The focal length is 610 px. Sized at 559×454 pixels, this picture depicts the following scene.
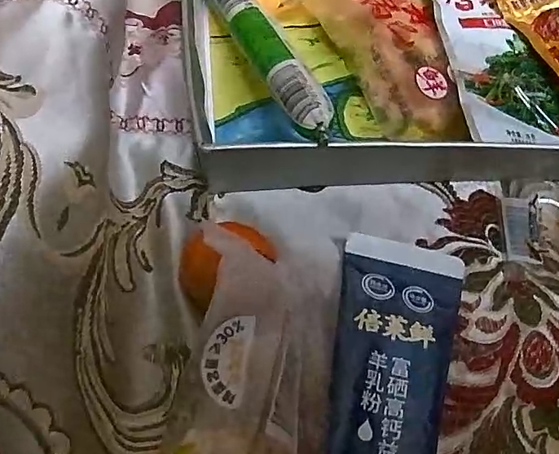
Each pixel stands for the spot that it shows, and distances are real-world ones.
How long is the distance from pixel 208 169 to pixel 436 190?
3.73 inches

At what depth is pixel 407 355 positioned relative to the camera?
193 mm

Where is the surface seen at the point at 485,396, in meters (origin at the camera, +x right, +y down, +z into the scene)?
(0.071, 0.056, 0.193)

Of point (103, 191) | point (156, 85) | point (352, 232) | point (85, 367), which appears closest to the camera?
point (85, 367)

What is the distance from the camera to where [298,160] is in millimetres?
229

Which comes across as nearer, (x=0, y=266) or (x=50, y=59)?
(x=0, y=266)

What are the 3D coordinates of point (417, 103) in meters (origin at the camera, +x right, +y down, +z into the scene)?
(0.056, -0.051, 0.239)

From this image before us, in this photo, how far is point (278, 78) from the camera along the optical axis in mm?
228

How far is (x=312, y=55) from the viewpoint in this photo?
28.2 centimetres

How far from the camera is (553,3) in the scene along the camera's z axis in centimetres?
27.1

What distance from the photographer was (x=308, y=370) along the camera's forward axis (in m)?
0.171

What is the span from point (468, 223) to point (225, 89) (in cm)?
12.1

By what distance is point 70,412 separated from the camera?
156mm

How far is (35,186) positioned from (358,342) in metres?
0.113

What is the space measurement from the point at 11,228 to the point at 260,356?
7.9 cm

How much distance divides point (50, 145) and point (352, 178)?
0.117 meters

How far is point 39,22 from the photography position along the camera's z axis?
0.210m

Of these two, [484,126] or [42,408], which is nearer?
[42,408]

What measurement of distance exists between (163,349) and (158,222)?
54 millimetres

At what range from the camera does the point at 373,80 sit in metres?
0.250

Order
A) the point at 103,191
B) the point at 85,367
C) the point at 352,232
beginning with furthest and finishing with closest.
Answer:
the point at 352,232 → the point at 103,191 → the point at 85,367

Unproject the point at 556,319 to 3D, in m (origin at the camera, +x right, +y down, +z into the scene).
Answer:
(0.105, 0.031, 0.211)

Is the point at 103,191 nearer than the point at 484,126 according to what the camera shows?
Yes
